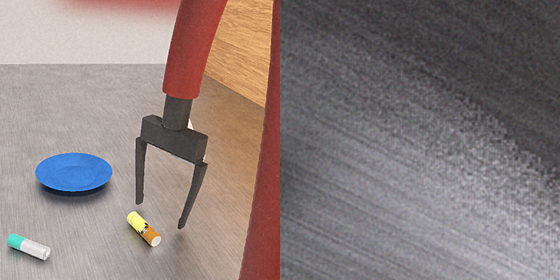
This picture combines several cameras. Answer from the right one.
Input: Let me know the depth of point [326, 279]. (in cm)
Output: 11.7 centimeters
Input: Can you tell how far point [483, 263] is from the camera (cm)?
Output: 11.1 centimeters
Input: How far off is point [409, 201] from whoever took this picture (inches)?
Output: 4.2 inches
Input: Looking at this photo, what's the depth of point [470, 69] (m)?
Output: 0.094 meters
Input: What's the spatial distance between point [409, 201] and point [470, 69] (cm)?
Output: 2.9 centimeters
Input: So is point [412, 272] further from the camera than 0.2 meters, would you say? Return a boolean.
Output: False
